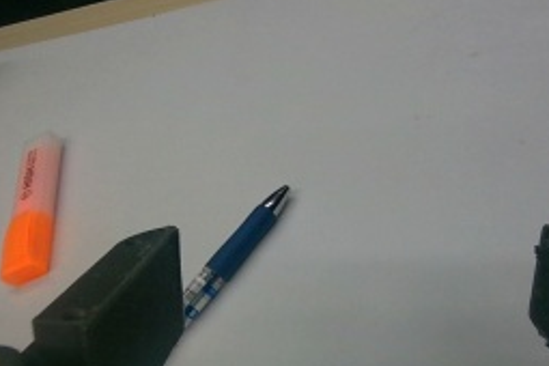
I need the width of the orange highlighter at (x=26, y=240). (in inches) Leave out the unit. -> 1.0
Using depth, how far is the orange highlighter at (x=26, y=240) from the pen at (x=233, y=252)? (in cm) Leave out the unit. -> 13.1
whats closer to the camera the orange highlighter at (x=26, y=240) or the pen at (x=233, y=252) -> pen
